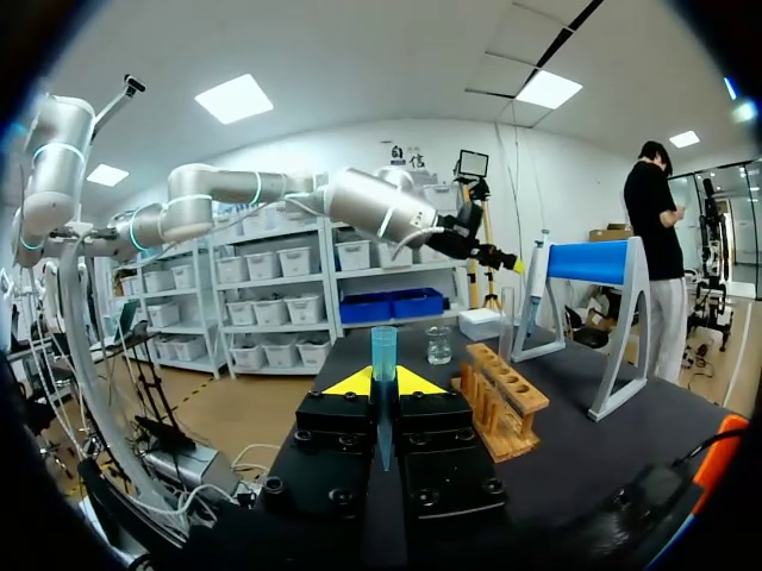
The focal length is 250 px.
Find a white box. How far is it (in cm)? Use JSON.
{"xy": [353, 252], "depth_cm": 205.8}
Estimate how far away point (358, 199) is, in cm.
39.7
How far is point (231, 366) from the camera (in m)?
2.071
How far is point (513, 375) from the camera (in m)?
0.311
